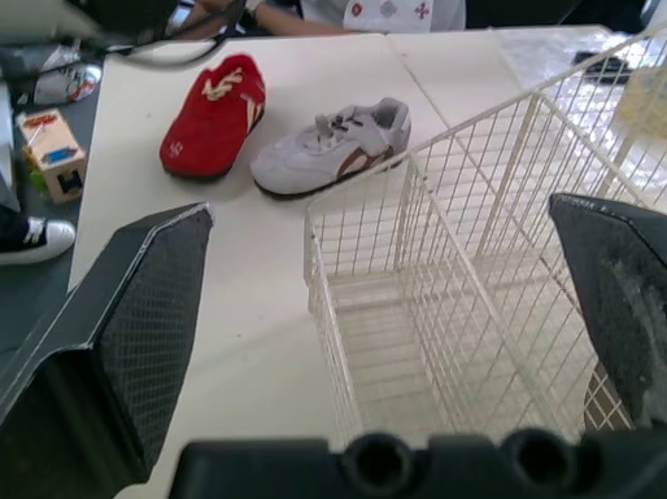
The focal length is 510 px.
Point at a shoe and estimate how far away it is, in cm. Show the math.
Position in the image: (347, 143)
Endpoints: (254, 179), (408, 116)
Size in pixels = √((408 − 254)² + (179 − 116)²) = 166 px
Real size ≈ 16.0 cm
Distance = focal length × real size / size in pixels = 510 × 16.0 / 166 = 49.2 cm
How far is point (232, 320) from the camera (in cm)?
37.7
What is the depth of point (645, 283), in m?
0.070
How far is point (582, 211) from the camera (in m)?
0.090
